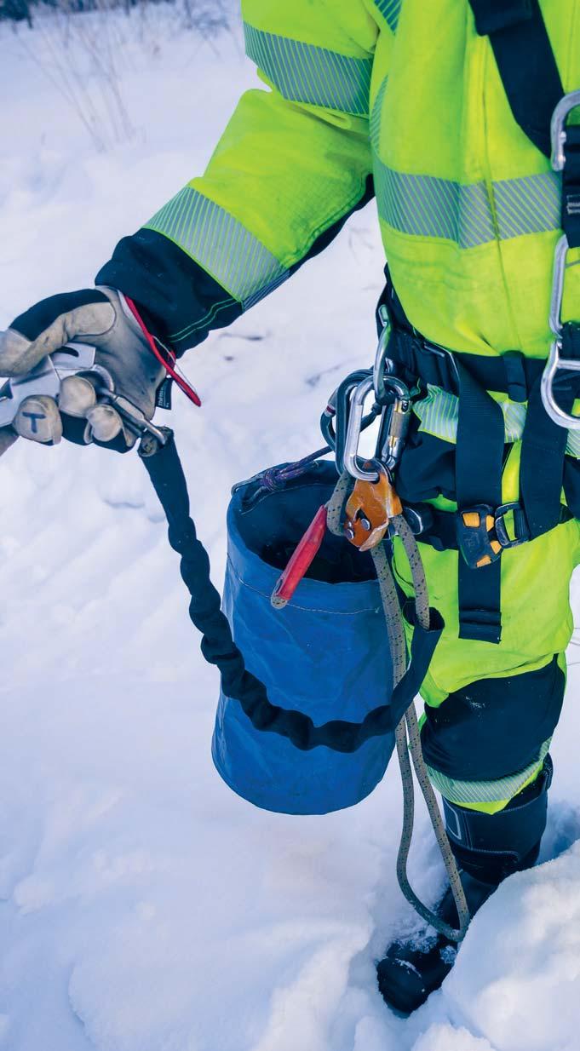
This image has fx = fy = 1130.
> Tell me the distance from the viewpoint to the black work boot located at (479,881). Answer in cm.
~130.1 centimetres
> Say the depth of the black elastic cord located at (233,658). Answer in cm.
~113.9 centimetres
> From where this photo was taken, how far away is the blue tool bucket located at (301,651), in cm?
~115.1 centimetres
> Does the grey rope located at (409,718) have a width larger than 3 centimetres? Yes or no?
no
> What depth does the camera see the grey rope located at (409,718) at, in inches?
~45.1 inches
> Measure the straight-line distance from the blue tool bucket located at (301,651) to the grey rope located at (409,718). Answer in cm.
~12.8 centimetres
